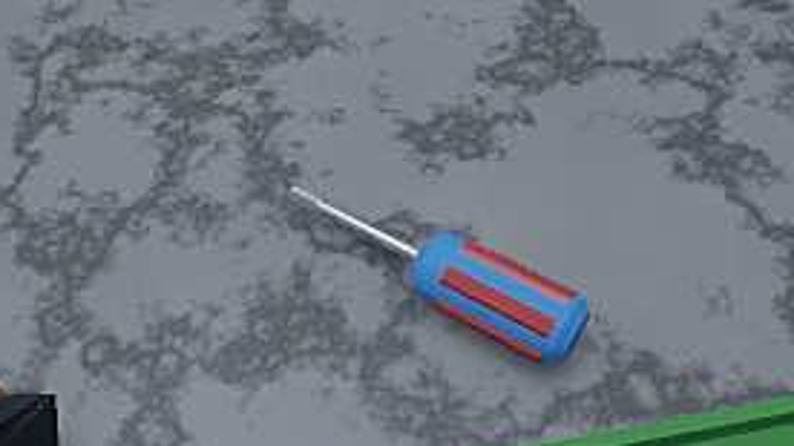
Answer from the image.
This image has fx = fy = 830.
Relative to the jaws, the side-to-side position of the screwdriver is 2 cm to the right.
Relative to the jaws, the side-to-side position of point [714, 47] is 10 cm to the right.
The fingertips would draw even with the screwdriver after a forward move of 9 cm.
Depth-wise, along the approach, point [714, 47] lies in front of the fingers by 18 cm.
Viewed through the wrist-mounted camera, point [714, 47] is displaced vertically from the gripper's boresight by 6 cm up.
